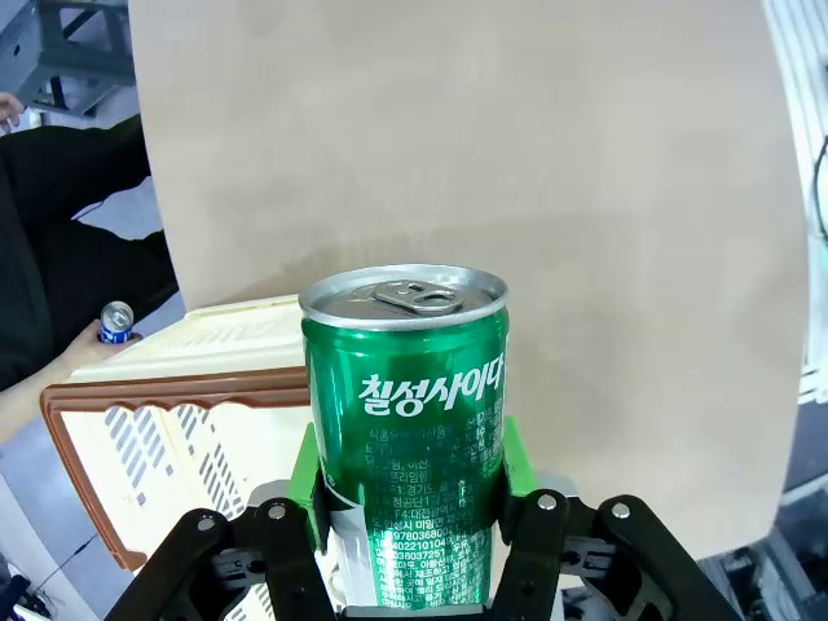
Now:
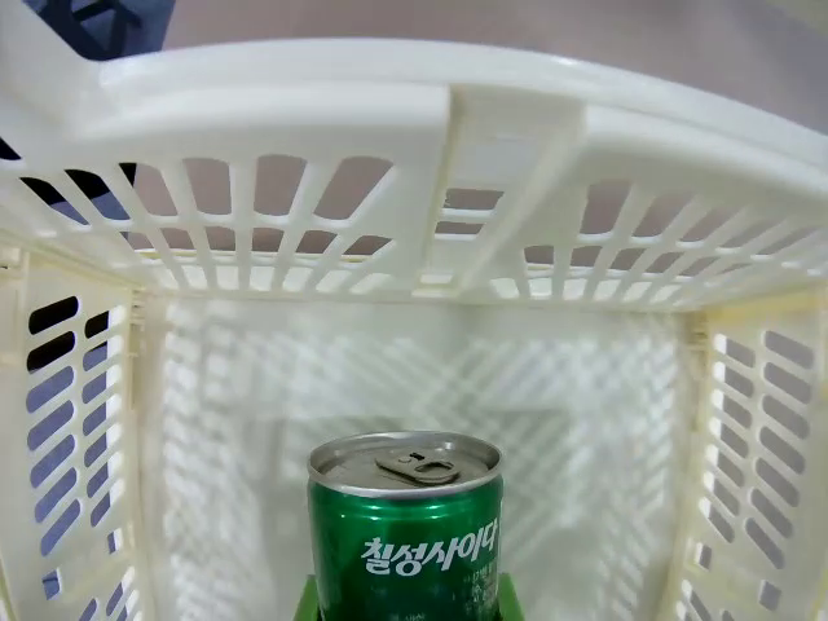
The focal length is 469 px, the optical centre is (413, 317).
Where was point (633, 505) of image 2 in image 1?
hidden
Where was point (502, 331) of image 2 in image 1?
hidden
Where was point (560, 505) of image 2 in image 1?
hidden
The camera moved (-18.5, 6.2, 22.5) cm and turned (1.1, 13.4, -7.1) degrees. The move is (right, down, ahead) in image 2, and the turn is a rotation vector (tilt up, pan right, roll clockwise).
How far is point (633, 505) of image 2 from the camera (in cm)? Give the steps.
Same point in image 1: hidden, so can't triangulate
Depth ≈ 18.1 cm
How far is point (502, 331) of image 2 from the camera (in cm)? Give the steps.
Same point in image 1: hidden, so can't triangulate
Depth ≈ 17.3 cm
